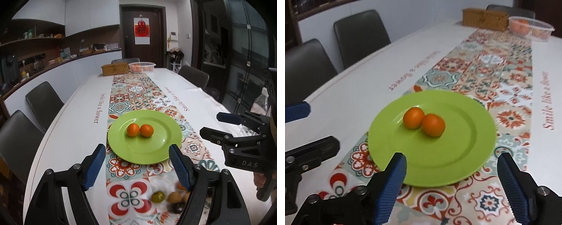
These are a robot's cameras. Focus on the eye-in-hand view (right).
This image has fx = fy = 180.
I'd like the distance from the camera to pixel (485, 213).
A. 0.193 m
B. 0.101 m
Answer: A. 0.193 m
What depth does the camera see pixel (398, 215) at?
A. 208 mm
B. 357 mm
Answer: A. 208 mm
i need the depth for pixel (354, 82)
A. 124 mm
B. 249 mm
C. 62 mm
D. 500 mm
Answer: D. 500 mm
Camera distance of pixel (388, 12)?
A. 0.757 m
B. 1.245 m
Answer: B. 1.245 m
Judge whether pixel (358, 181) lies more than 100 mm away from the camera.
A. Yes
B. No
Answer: A. Yes
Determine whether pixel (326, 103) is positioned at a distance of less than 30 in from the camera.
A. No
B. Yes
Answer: B. Yes
